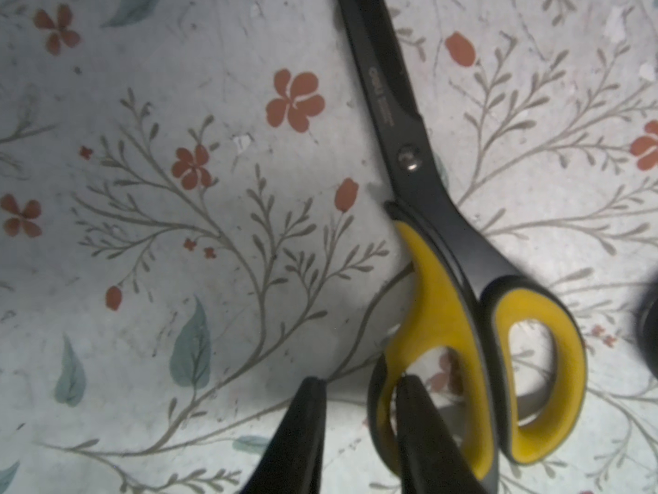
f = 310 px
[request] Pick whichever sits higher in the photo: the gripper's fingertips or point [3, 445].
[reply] the gripper's fingertips
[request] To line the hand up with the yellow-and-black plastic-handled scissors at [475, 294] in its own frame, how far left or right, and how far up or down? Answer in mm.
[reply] 34 mm right, 29 mm up
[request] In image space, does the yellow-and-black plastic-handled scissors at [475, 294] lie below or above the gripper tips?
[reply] above
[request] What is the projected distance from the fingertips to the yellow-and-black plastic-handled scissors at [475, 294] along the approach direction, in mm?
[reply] 8 mm
